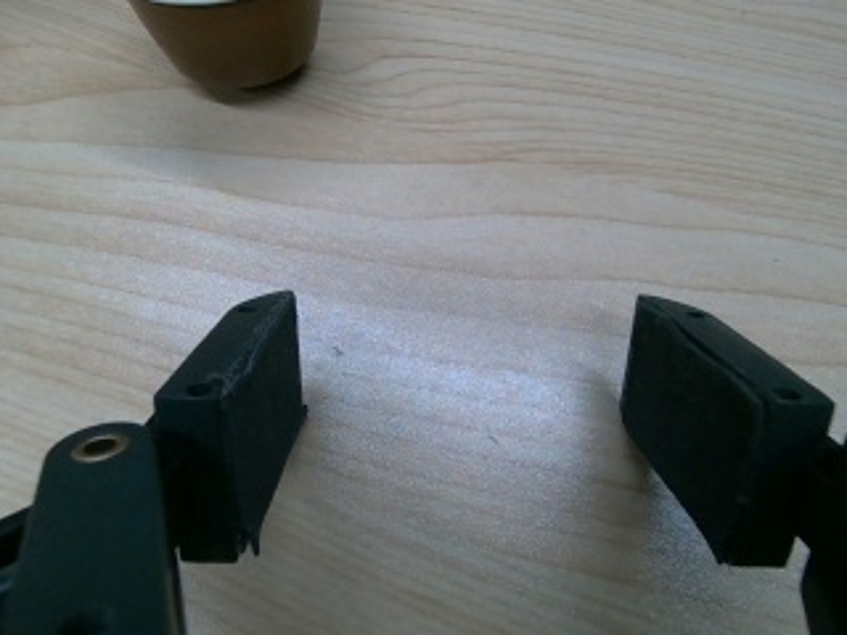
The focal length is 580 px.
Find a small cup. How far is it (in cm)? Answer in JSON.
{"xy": [236, 43], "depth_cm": 12.4}
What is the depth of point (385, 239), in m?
0.12
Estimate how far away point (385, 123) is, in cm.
14.2
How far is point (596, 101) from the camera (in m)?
0.15
